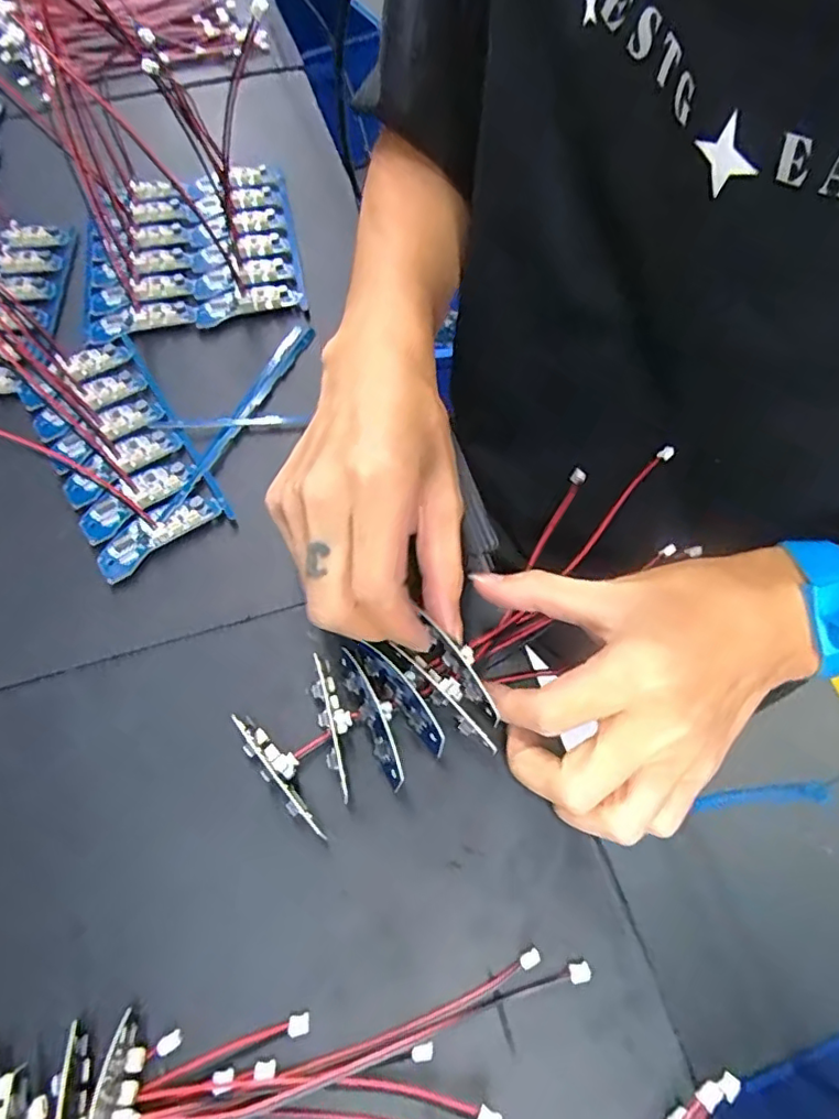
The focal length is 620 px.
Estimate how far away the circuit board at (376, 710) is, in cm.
27.0
